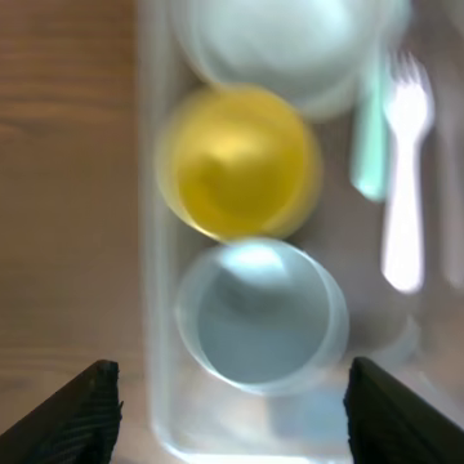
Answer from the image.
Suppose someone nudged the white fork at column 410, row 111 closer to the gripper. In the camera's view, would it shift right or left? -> left
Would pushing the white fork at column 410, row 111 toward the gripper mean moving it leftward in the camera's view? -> yes
